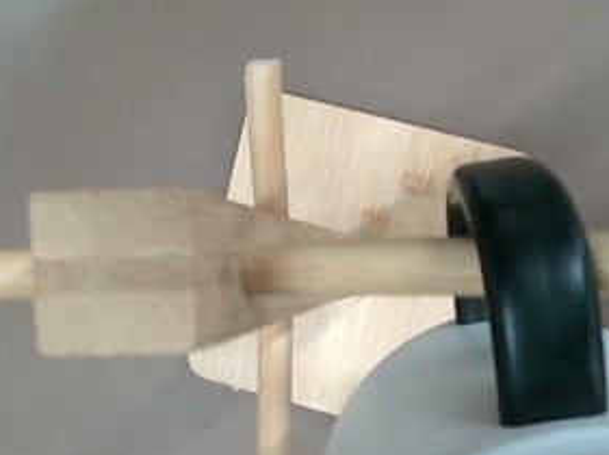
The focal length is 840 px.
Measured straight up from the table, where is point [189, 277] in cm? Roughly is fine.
34 centimetres.
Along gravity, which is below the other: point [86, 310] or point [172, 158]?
Point [172, 158].
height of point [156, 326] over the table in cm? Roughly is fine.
34 centimetres.
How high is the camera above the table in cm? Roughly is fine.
46 centimetres.
